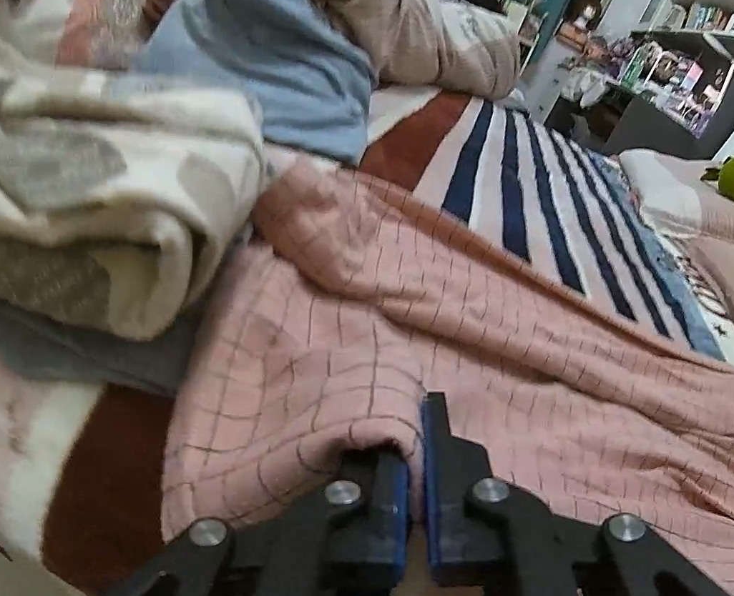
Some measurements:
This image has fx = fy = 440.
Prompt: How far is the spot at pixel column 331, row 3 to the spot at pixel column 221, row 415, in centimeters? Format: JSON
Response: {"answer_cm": 74.0}

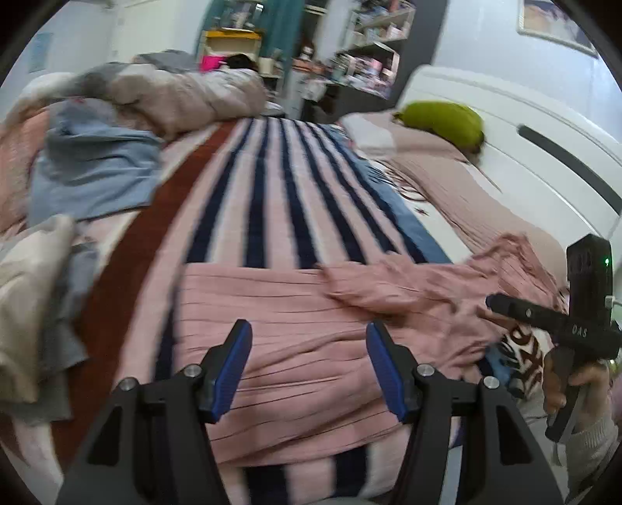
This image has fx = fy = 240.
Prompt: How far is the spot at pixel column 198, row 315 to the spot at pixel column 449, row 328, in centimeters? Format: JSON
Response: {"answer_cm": 23.8}

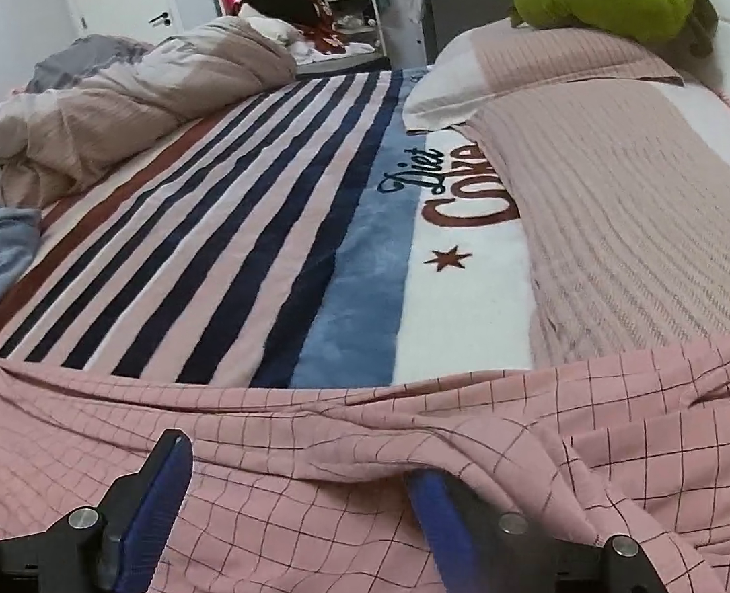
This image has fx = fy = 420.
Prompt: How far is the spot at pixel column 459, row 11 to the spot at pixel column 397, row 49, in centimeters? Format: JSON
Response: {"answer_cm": 165.1}

